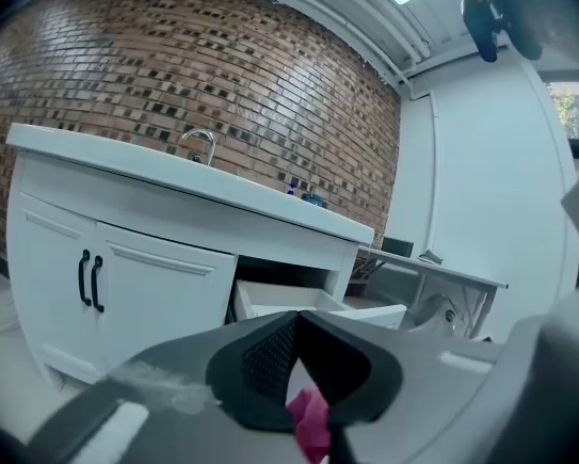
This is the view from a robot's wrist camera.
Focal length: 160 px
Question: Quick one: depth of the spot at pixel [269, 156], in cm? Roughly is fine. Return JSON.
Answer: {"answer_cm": 78}

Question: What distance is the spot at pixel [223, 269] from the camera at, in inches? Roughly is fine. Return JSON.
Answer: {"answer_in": 12}

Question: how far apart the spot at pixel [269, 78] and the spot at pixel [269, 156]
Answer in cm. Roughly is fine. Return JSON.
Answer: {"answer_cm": 49}

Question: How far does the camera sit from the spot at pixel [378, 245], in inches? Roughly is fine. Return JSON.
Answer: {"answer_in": 49}

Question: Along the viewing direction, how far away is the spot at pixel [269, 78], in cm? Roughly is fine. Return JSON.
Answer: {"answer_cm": 70}

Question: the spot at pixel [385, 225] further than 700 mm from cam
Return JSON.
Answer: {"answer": true}

